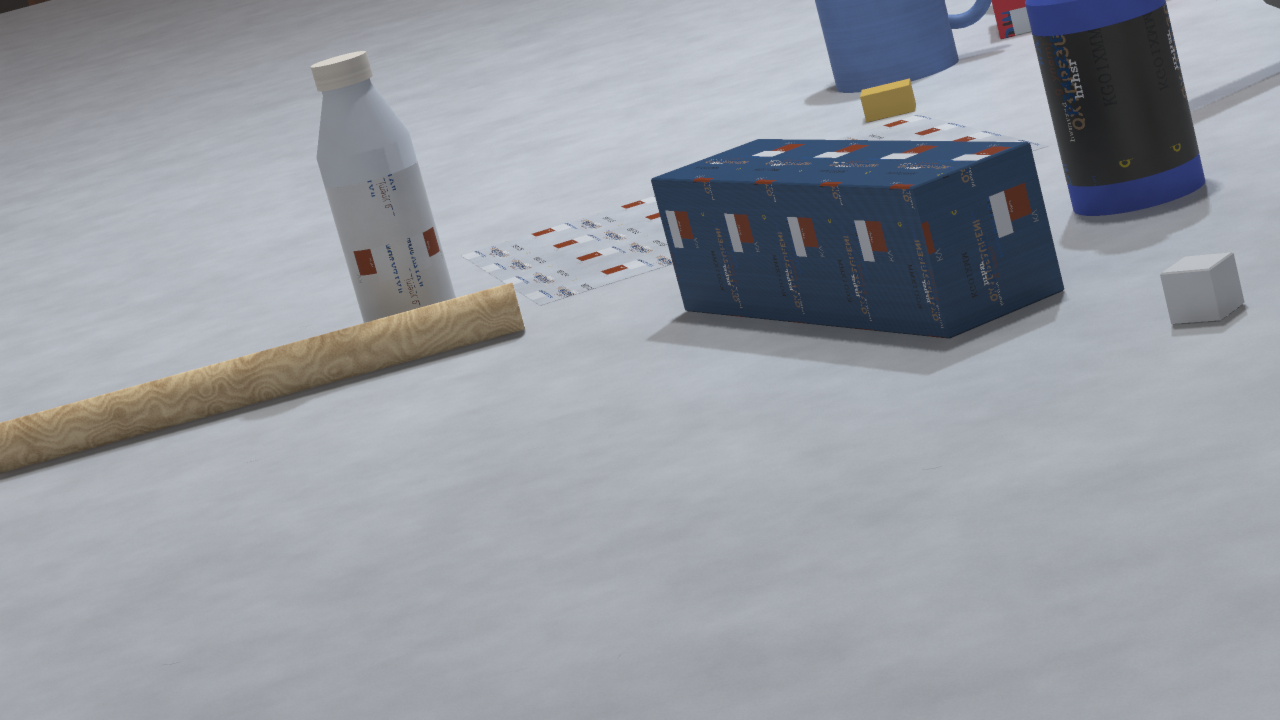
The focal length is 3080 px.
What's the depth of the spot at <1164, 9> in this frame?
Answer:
1.48m
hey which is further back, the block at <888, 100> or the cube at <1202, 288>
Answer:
the block
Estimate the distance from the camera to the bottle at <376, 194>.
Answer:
1.59m
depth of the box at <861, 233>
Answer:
1.37m
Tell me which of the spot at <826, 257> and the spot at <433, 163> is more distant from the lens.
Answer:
the spot at <433, 163>
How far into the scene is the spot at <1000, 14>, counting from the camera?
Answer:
2.08m
